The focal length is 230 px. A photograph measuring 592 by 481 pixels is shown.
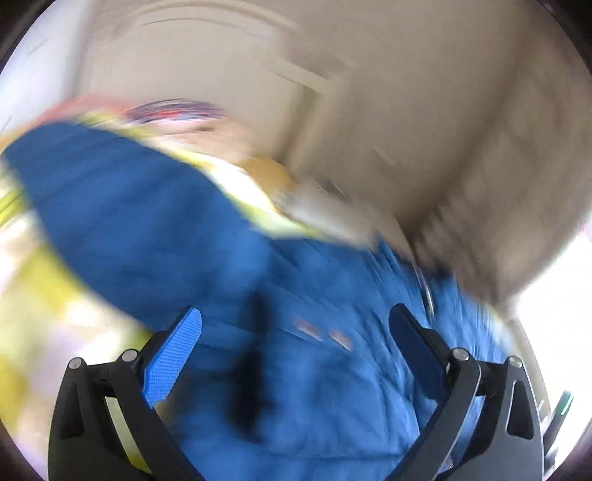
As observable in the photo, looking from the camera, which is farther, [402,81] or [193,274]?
[402,81]

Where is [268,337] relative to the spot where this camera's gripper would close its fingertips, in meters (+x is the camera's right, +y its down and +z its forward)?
(-0.018, 0.031, 0.020)

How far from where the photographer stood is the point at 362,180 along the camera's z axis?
100.2cm

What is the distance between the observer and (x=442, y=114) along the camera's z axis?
2.494 ft

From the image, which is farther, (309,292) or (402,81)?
(402,81)

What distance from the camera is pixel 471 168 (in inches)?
29.93

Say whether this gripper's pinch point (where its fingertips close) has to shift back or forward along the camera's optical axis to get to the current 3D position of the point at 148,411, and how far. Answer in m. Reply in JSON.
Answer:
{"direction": "back", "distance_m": 0.092}

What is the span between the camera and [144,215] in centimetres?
16.7

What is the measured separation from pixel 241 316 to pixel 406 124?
40.72 inches

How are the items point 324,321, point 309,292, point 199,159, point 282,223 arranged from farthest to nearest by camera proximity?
point 282,223, point 199,159, point 309,292, point 324,321

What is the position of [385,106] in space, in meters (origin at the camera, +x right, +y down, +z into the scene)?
(0.394, -0.590, 0.798)

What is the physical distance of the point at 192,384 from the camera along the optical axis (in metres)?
0.116

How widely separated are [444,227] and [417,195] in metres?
0.275

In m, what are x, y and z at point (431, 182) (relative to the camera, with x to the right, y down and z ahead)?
(0.677, -0.297, 0.954)

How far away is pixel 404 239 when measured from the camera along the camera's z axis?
0.921m

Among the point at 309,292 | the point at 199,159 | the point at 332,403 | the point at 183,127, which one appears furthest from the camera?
the point at 183,127

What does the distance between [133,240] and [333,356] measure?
0.594ft

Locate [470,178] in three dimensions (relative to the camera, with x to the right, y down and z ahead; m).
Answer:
(0.751, -0.276, 0.732)

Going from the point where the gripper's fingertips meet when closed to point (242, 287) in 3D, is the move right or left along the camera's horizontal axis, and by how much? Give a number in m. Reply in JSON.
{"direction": "left", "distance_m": 0.041}

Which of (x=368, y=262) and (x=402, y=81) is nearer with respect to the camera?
(x=368, y=262)

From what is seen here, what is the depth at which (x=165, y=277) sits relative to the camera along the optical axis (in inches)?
5.77

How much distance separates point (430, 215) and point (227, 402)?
1208 mm

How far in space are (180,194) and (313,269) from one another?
16.1 cm

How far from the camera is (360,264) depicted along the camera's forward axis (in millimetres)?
299

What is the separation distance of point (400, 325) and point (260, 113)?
0.987 metres

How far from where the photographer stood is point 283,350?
5.73 inches

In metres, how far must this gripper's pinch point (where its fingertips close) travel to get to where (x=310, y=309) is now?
0.071
